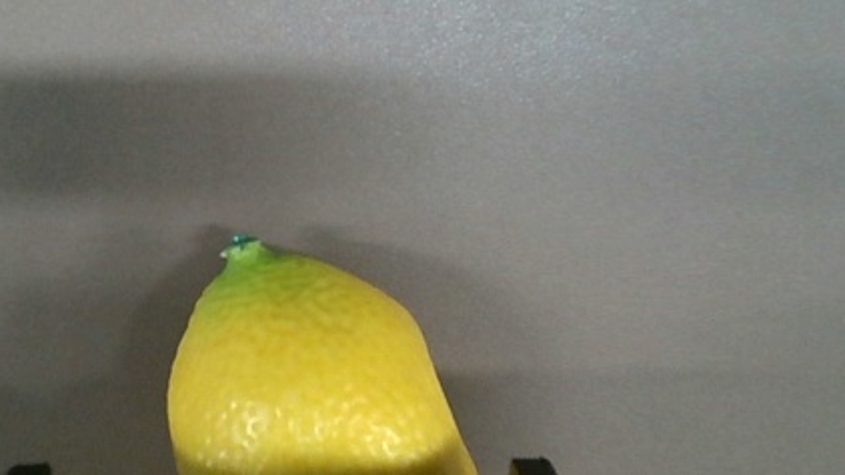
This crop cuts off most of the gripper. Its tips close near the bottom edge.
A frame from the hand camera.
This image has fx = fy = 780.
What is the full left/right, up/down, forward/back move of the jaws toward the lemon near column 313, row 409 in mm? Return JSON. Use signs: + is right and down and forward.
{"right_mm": 7, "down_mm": -23, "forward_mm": -21}
